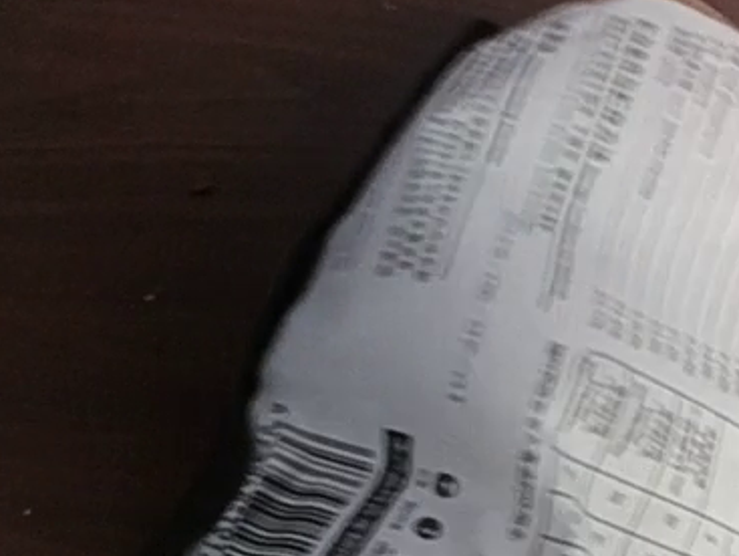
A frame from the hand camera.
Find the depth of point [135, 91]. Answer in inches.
The camera is 9.9 in from point [135, 91].
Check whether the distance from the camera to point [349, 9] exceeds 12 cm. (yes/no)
Yes
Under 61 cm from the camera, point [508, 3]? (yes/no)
Yes
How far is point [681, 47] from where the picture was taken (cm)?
I'd say 17.2 cm.
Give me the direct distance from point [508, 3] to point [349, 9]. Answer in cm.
Just about 7.7 cm.
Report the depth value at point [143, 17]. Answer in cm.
Looks like 26.3 cm.
